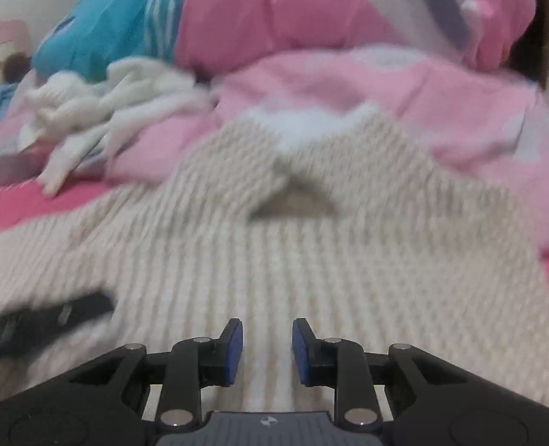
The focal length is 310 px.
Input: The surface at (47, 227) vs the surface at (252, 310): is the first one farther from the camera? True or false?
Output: True
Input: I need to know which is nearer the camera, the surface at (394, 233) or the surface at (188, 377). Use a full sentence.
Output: Weighing the surface at (394, 233) against the surface at (188, 377) for camera distance, the nearer is the surface at (188, 377).
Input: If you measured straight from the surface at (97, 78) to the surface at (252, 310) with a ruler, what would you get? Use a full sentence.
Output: The surface at (97, 78) and the surface at (252, 310) are 55.1 cm apart.
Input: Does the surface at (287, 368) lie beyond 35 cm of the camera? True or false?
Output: False
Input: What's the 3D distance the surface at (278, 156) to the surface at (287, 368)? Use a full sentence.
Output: The surface at (278, 156) and the surface at (287, 368) are 18.2 cm apart.
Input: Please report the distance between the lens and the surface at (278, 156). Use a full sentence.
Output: Measured from the camera, the surface at (278, 156) is 27.3 cm away.
